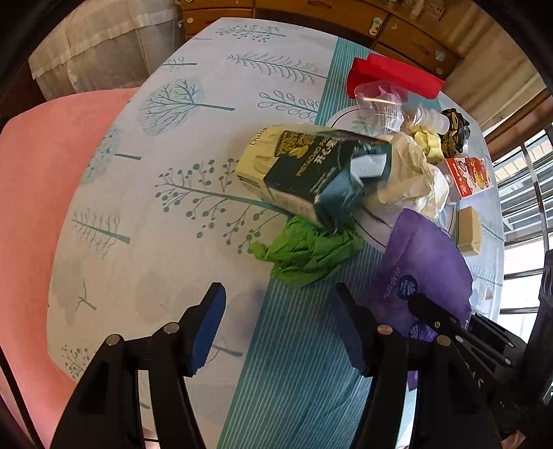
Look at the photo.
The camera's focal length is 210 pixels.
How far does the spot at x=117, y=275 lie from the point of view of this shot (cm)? 15.1
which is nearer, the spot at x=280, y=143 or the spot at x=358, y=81 spot at x=280, y=143
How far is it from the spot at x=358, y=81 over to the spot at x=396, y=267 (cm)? 21.8
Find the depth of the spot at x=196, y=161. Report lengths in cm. 18.1
